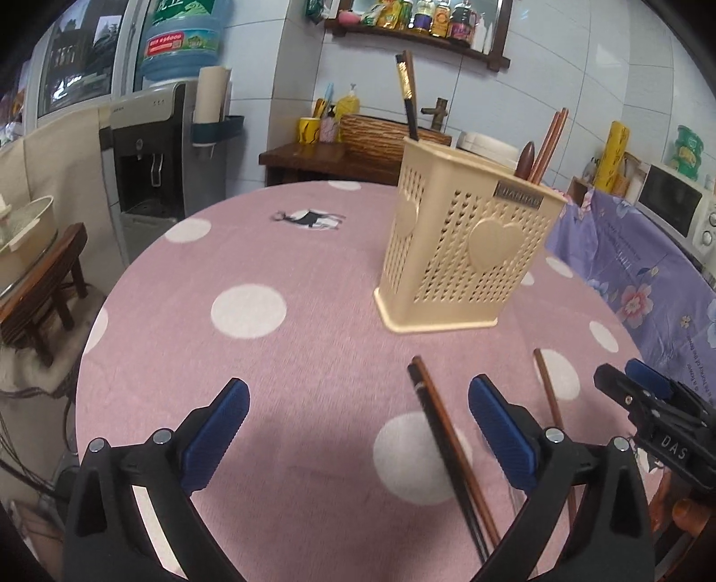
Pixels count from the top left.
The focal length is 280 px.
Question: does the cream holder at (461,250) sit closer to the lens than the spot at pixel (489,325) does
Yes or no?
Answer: Yes

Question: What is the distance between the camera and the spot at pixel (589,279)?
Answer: It's 75.9 centimetres away.

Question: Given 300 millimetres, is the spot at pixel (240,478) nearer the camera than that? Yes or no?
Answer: Yes

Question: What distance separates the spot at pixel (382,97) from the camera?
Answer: Around 92.6 centimetres.

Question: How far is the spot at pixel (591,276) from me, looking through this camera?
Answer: Estimated at 75.5 centimetres.

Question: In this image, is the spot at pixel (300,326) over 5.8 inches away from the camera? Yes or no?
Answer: Yes

